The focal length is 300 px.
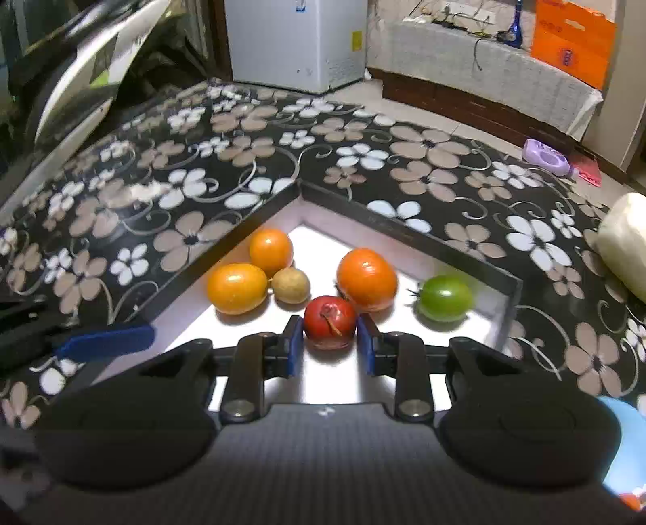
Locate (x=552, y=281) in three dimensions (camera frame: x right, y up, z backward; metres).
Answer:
(0.195, -0.028, -0.206)

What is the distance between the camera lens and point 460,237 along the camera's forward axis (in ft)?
0.794

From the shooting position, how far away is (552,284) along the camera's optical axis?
0.669 feet

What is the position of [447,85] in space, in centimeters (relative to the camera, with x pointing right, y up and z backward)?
(63.8, 87.7, -134.7)

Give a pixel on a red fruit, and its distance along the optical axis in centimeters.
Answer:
(330, 328), 13.2 centimeters

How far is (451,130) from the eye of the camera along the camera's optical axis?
4.535 ft

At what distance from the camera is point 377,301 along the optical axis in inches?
6.66

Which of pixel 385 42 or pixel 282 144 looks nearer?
pixel 282 144

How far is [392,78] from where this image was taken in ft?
5.014

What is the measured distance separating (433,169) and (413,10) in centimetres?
189.4

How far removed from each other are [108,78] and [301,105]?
2.628ft

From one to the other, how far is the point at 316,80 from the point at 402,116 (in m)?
0.549

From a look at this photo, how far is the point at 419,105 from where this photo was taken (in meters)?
1.539

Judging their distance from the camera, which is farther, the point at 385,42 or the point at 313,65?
the point at 313,65

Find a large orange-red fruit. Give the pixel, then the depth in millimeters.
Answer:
[366, 278], 169 millimeters

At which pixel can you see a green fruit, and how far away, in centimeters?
(444, 298), 16.9 centimeters

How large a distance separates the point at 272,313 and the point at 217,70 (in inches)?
58.80

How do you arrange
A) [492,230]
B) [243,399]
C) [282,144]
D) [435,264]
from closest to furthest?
[243,399]
[435,264]
[492,230]
[282,144]

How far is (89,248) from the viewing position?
0.236 m

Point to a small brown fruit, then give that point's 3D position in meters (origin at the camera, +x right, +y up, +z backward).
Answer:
(290,284), at (-0.023, -0.022, -0.183)

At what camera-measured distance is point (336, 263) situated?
8.68 inches
